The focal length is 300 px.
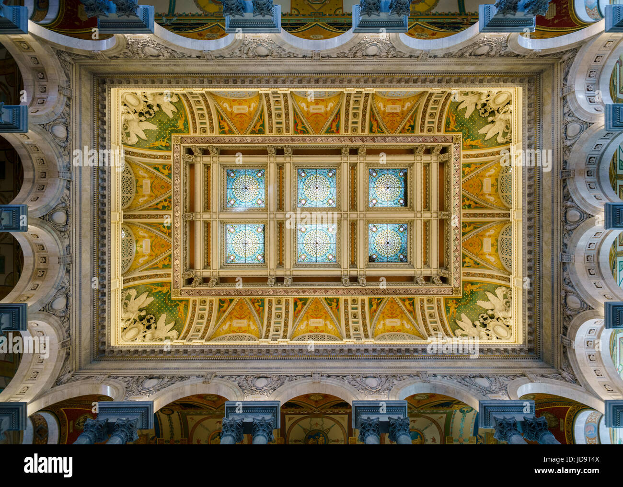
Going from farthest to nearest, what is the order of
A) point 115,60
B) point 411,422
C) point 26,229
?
point 411,422 → point 115,60 → point 26,229

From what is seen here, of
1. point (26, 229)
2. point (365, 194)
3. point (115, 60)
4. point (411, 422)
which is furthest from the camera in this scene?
point (365, 194)

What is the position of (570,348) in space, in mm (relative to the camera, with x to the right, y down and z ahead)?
(7710, 3123, 8953)

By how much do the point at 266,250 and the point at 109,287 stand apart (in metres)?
5.83

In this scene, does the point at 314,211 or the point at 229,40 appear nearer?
the point at 229,40

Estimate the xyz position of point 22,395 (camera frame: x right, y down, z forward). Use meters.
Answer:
(-8.03, 4.21, 8.34)

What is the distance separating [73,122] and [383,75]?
949cm

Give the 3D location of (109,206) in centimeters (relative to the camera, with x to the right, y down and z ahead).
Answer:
(-681, -125, 1012)

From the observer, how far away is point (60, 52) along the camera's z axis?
855cm

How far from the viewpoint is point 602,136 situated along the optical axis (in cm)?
830

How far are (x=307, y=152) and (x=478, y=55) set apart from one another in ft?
22.0

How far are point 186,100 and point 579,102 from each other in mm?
12734

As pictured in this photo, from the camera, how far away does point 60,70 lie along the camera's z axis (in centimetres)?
853

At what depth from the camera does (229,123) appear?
12.1 metres

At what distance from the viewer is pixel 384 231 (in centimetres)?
1329

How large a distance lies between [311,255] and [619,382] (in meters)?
10.5

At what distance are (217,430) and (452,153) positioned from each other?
13.7m

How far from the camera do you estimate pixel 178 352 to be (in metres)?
10.1

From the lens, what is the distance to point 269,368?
9719 millimetres

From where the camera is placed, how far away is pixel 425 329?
12.3 m

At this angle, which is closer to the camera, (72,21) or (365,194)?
(72,21)

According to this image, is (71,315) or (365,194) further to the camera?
(365,194)

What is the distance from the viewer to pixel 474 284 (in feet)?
41.0
